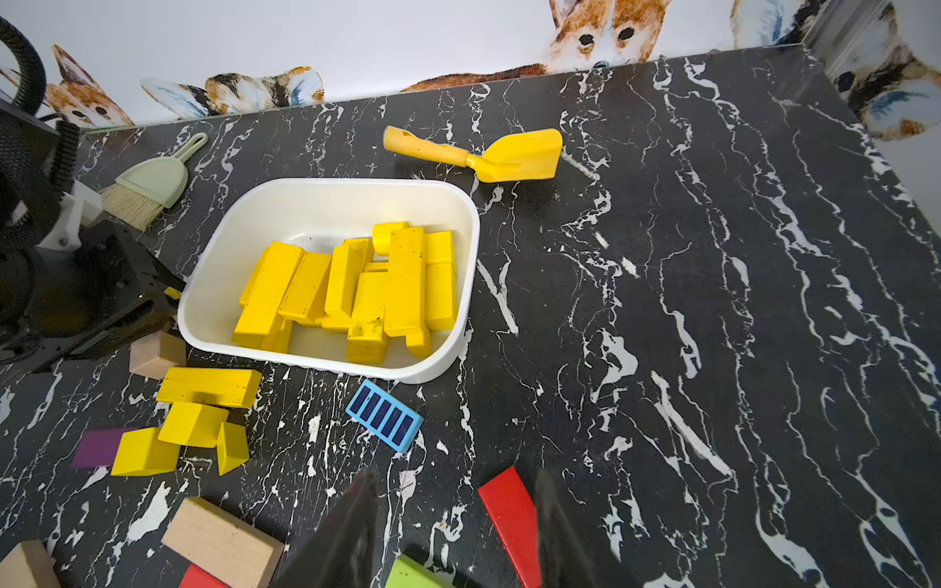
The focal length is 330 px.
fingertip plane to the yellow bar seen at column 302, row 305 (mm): 183
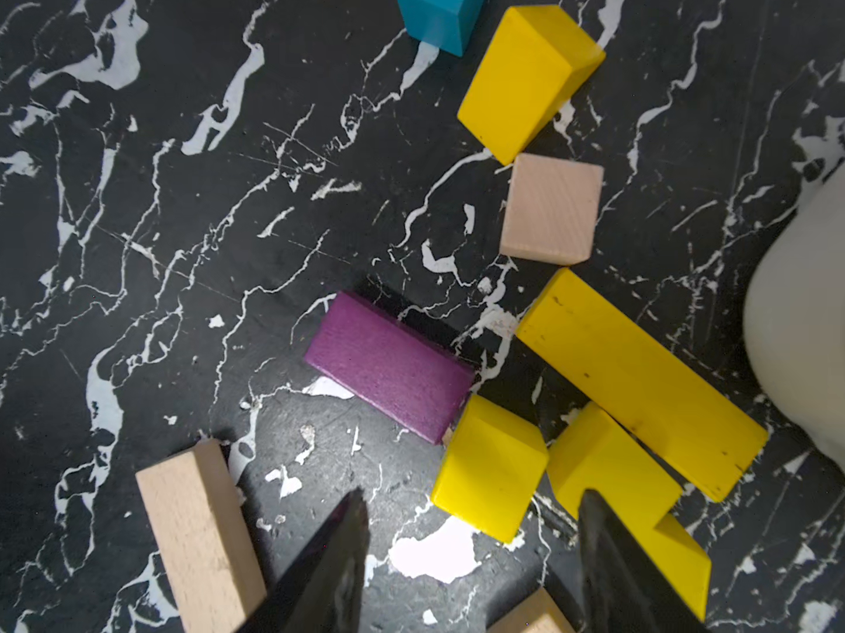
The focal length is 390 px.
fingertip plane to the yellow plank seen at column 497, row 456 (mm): 28
